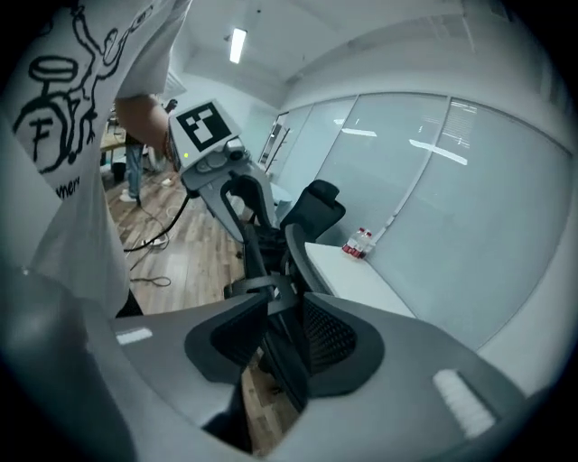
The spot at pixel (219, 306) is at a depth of 0.077m.
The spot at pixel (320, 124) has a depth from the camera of 1.888m.
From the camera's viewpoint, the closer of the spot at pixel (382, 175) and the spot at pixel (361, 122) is the spot at pixel (382, 175).
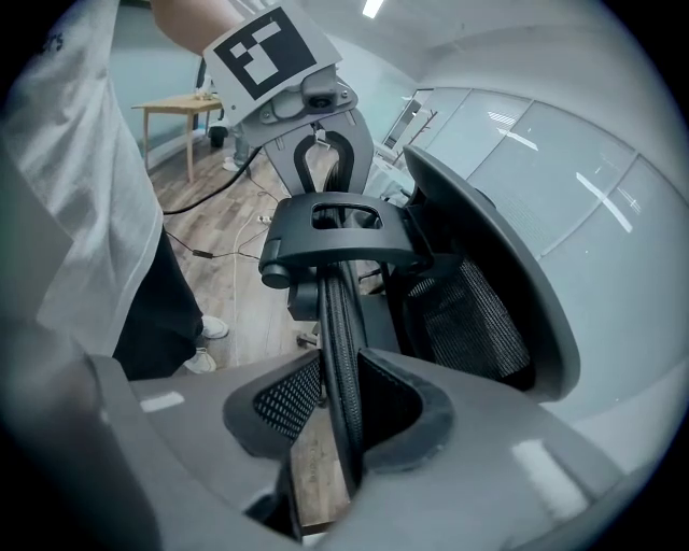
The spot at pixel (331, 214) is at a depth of 0.127m.
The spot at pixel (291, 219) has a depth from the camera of 0.116m.
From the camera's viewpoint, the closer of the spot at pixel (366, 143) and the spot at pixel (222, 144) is the spot at pixel (366, 143).
